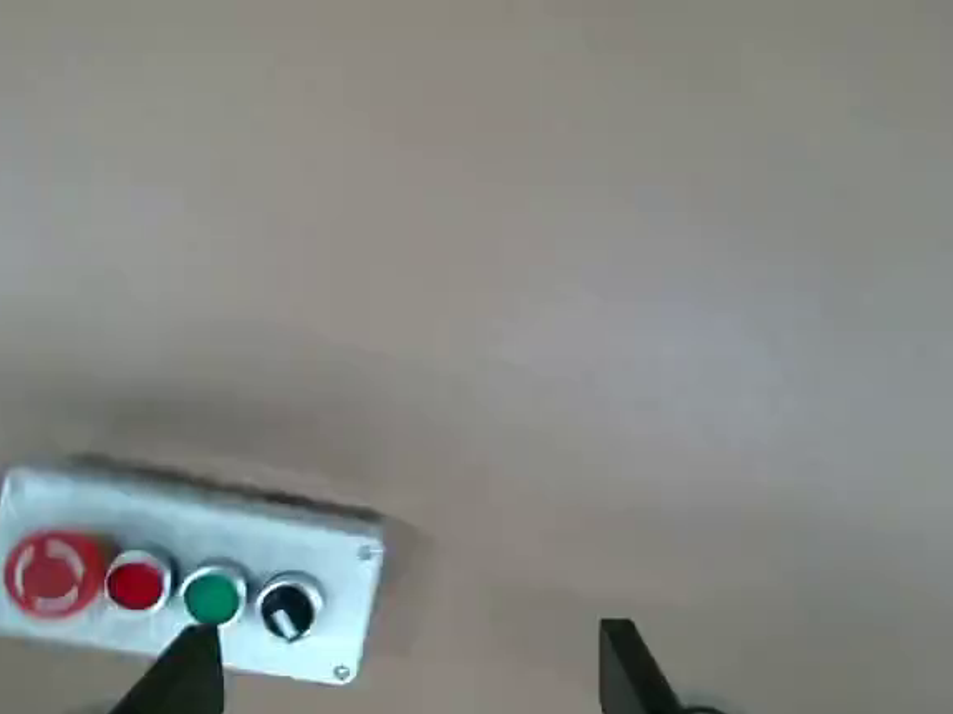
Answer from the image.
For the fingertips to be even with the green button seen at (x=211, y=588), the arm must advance 11.8 centimetres.
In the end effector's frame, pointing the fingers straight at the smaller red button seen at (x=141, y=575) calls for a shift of 12.6 centimetres left and 3.5 centimetres down.
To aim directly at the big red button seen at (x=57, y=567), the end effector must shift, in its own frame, down.
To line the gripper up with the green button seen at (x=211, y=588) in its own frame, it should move 9.6 centimetres left and 4.2 centimetres down.
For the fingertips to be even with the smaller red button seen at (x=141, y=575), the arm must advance 11.7 centimetres.
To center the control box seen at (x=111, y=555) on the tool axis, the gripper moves 14.2 centimetres left and 2.9 centimetres down.
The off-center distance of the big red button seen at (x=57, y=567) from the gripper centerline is 15.6 centimetres left.
